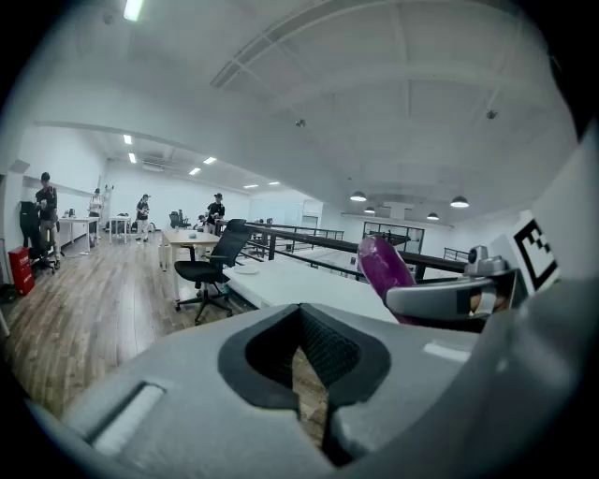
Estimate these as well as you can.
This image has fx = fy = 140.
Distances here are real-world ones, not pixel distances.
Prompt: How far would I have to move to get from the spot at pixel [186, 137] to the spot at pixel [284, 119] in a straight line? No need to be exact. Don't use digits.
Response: seven feet

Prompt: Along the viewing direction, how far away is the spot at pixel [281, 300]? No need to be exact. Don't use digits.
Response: two feet

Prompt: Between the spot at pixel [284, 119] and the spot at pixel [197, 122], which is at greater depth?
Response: the spot at pixel [284, 119]

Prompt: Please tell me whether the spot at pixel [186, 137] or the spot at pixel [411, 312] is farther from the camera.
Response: the spot at pixel [186, 137]

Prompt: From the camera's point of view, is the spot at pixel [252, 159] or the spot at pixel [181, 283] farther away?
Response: the spot at pixel [252, 159]

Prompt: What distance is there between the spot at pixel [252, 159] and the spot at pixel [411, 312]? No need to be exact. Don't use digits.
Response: eleven feet

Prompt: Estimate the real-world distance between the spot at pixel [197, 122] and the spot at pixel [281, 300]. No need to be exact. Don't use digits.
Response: ten feet

